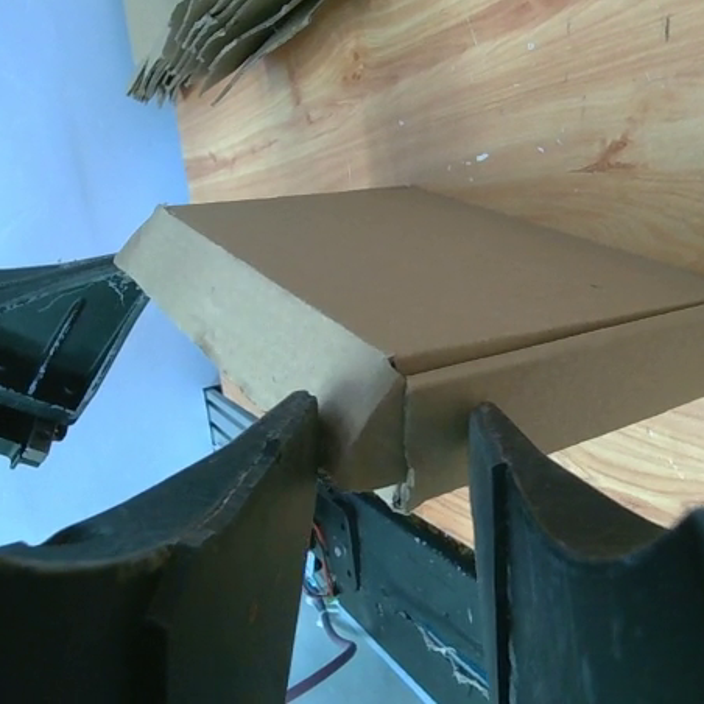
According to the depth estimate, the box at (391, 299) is 17.8 cm from the camera.
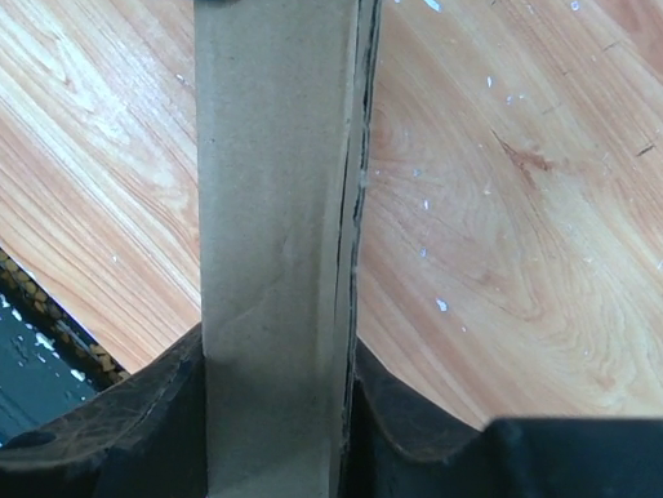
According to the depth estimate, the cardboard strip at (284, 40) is 9.5 cm from the camera.
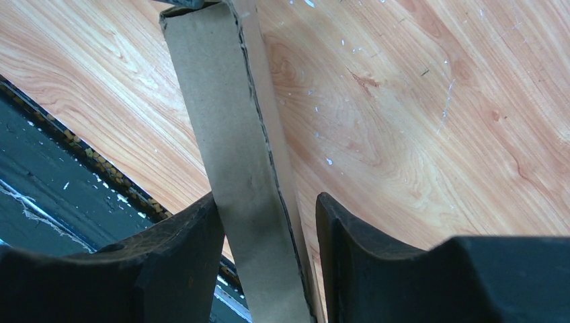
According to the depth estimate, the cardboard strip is 9.3 cm from the camera.
